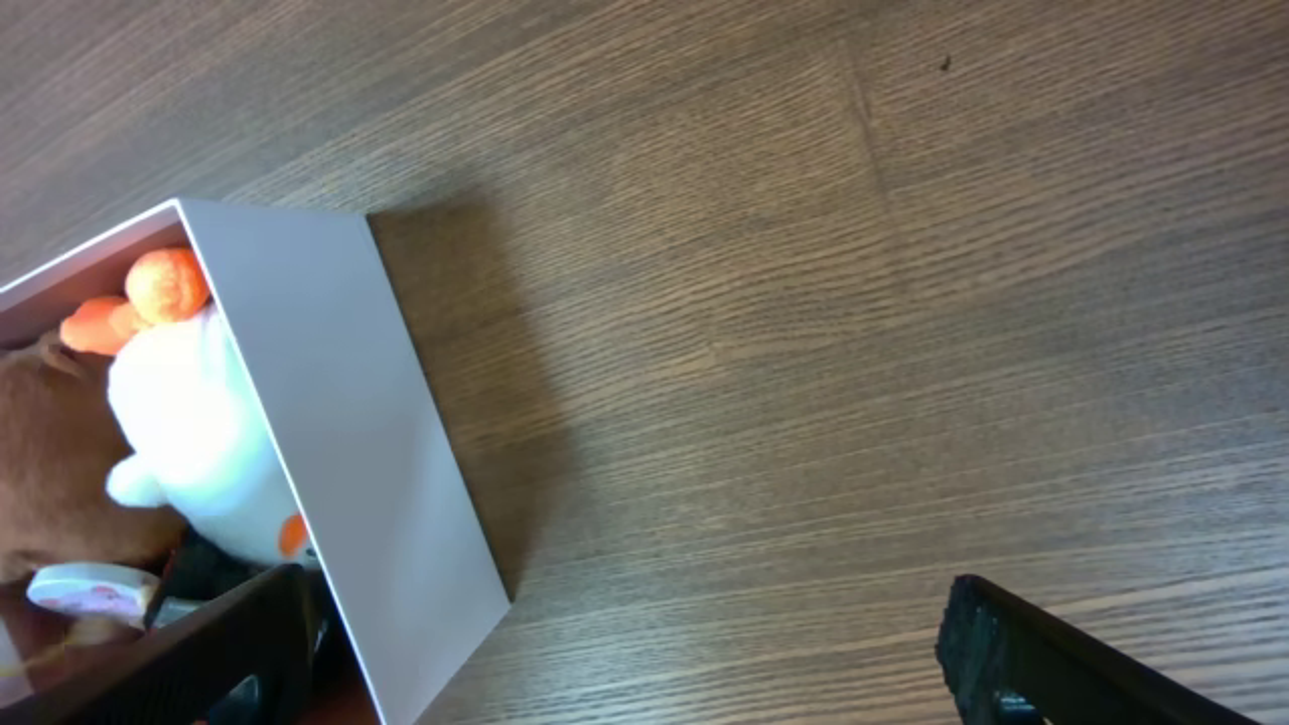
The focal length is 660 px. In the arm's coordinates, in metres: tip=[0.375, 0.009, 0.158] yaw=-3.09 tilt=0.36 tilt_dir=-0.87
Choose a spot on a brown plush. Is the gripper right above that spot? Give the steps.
Brown plush: at (65, 524)
Spot straight below the gripper: (737, 387)
Error right in the picture ≈ -0.257 m
Error up in the picture ≈ -0.055 m
Picture right, in the arm's axes = (cos(yaw), sin(yaw)) = (cos(-3.09), sin(-3.09)) = (-0.999, -0.052)
Picture up, in the arm's axes = (-sin(yaw), cos(yaw)) = (0.052, -0.999)
Move = error right × picture right + error up × picture up = -0.257 × (-0.999, -0.052) + (-0.055) × (0.052, -0.999) = (0.254, 0.068) m
Goal = tip + move = (0.375, 0.009) + (0.254, 0.068) = (0.629, 0.077) m
Length of the move = √(0.254² + 0.068²) = 0.263 m
Lined up (within 0.02 m)? 0.263 ≥ 0.02, so no
